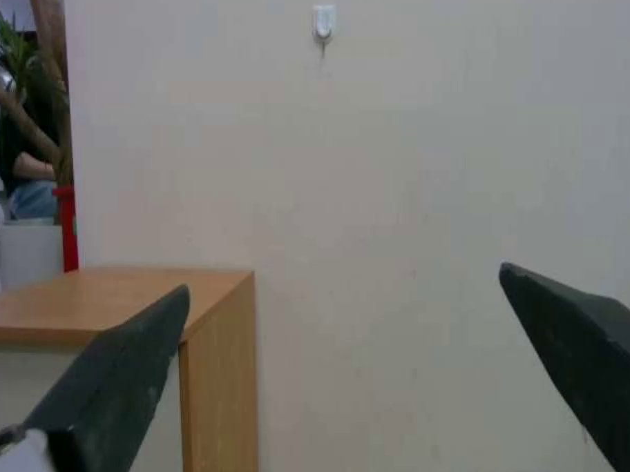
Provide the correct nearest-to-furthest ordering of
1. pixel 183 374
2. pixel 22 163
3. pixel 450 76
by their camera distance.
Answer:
1. pixel 183 374
2. pixel 450 76
3. pixel 22 163

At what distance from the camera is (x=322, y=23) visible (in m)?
0.700

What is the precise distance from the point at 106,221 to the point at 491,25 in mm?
905

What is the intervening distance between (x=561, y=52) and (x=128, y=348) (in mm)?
861

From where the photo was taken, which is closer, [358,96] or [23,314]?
[23,314]

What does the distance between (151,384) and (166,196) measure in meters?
0.754

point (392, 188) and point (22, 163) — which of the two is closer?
point (392, 188)

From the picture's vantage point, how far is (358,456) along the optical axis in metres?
0.813

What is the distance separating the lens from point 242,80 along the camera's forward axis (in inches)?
28.78

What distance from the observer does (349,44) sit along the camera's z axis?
705mm

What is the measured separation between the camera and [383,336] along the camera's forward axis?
2.531ft

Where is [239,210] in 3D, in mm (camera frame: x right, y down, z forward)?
(-170, -43, 764)

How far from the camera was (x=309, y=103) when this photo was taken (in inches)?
28.55

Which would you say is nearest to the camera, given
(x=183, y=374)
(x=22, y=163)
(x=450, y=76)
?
(x=183, y=374)

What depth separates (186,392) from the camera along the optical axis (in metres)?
0.439

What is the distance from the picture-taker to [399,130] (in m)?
0.717

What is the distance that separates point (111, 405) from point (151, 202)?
783mm

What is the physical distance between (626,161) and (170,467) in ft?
3.105

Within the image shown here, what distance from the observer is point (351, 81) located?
713 mm

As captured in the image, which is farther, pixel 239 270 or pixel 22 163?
pixel 22 163

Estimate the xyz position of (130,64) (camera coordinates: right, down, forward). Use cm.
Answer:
(-40.5, -28.4, 74.6)

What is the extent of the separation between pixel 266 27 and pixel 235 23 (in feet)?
0.220

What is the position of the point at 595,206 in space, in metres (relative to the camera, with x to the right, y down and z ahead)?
(0.598, -0.047, 0.704)
